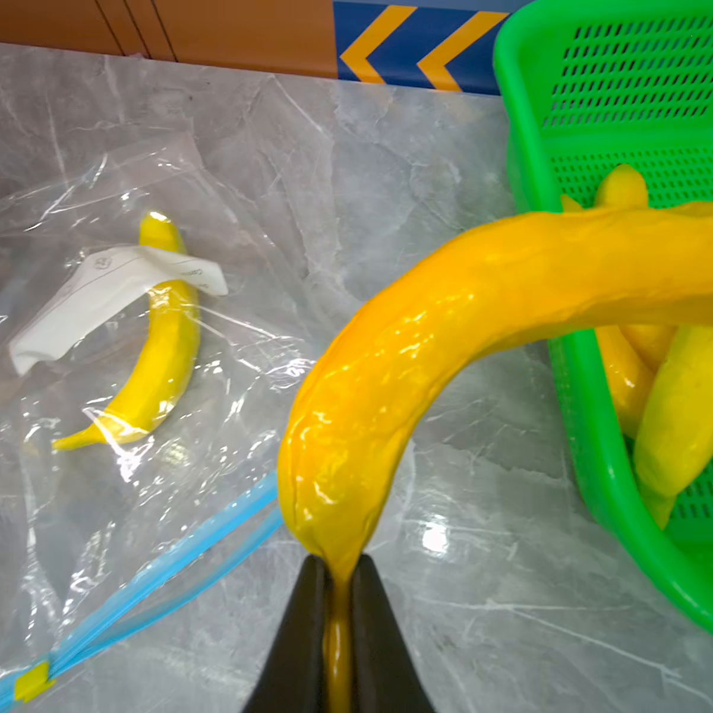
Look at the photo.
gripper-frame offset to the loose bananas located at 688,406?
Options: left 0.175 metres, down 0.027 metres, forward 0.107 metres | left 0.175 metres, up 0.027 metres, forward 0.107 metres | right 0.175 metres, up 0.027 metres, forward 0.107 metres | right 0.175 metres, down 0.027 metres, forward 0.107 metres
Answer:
right 0.175 metres, down 0.027 metres, forward 0.107 metres
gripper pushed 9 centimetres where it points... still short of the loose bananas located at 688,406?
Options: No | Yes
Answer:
Yes
